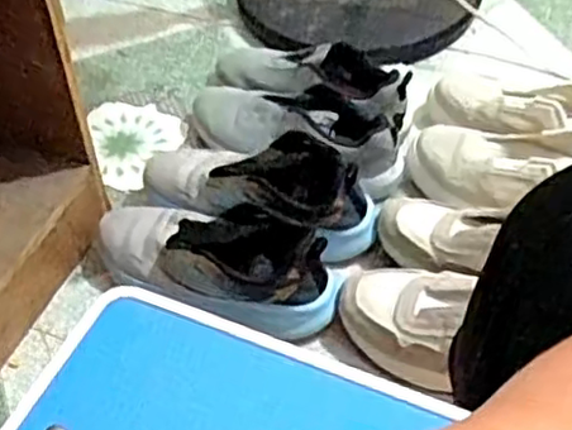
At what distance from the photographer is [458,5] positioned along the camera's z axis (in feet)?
3.842

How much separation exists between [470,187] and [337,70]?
24.2cm

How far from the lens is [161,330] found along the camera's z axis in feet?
1.255

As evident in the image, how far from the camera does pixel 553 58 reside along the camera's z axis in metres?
1.195

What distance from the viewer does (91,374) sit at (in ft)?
1.263

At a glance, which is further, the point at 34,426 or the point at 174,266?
the point at 174,266

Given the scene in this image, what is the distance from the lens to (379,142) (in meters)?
0.967

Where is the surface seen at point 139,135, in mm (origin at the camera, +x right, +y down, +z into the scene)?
(-203, -108, 1132)

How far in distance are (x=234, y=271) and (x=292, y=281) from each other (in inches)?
2.39

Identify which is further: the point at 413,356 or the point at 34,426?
the point at 413,356

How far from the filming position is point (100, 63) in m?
1.245

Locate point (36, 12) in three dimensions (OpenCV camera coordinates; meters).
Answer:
(-0.235, -0.190, 0.768)

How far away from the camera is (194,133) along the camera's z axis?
110.6 cm

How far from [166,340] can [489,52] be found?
0.932 m

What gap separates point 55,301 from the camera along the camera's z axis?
933mm

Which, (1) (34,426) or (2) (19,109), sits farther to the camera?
(2) (19,109)

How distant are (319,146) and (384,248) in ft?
0.448

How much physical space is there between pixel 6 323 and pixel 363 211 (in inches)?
16.05

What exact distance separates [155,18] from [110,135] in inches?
11.62

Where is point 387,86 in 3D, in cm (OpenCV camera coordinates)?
(12.2, -15.5, 102.6)

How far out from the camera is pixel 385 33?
46.92 inches
